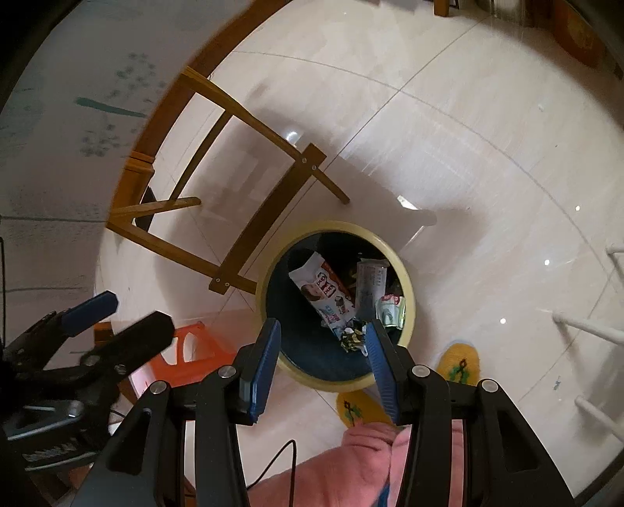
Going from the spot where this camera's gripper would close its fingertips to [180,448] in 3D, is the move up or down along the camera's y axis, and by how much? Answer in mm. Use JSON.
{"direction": "down", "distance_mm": 25}

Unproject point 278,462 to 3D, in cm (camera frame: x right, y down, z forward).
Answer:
(-17.0, 76.1, 69.1)

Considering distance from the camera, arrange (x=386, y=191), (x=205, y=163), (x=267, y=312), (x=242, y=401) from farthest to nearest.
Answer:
1. (x=205, y=163)
2. (x=386, y=191)
3. (x=267, y=312)
4. (x=242, y=401)

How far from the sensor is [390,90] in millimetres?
576

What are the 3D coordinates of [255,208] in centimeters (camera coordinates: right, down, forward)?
(-22.5, -19.6, 77.7)

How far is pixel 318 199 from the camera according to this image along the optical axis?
26.07 inches

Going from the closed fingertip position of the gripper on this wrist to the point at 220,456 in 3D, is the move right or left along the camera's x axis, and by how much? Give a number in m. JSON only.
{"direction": "left", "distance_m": 0.028}

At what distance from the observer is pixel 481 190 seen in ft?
1.566

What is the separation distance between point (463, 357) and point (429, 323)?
0.393 feet

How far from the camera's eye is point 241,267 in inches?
22.53

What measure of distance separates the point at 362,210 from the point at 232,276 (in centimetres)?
37.4

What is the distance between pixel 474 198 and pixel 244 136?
84.5 centimetres

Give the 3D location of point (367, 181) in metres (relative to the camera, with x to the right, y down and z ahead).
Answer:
(0.122, -0.224, 0.604)

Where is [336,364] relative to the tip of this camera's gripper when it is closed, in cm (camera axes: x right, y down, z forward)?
(2.5, 13.7, 27.2)

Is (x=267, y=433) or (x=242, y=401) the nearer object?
(x=242, y=401)

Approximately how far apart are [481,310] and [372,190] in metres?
0.407

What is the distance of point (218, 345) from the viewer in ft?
2.533

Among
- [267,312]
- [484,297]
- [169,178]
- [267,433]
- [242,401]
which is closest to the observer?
[242,401]

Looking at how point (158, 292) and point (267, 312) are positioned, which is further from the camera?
point (158, 292)

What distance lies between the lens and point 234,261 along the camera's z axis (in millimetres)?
551

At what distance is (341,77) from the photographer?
0.649 metres

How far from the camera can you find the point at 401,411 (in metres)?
0.068

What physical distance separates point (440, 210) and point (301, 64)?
0.817 m

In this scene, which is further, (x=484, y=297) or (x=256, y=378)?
(x=484, y=297)

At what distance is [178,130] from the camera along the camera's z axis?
3.689ft

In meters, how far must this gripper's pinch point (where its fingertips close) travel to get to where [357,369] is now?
0.287

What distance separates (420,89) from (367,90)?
0.173 meters
